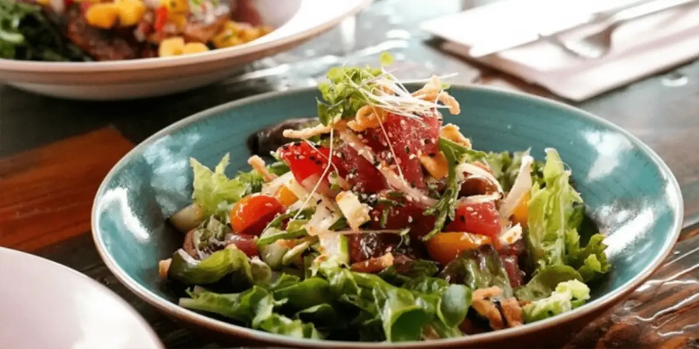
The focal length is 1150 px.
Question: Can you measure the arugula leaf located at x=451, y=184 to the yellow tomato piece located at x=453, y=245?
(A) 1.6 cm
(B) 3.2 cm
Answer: B

